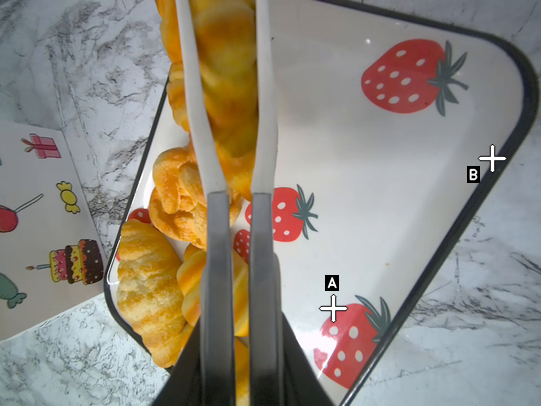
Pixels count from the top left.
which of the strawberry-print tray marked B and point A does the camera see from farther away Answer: Point A.
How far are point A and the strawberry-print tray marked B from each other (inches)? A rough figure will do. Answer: 6 in.
